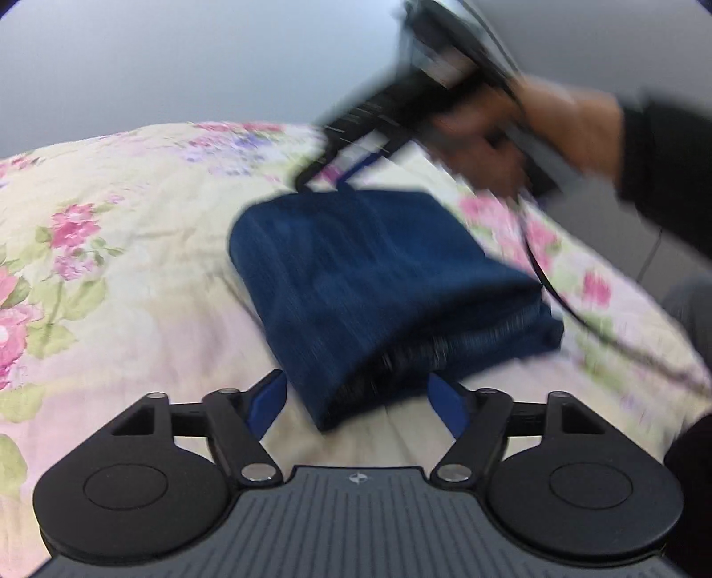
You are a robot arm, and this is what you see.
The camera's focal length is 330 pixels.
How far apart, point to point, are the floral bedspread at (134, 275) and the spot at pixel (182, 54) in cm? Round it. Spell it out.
one hundred eighty-five centimetres
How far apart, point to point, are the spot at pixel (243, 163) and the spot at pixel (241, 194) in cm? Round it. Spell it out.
sixteen centimetres
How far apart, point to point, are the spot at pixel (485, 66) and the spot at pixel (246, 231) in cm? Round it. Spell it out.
twenty-four centimetres
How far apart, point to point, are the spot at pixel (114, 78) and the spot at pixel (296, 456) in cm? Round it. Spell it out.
two hundred six centimetres
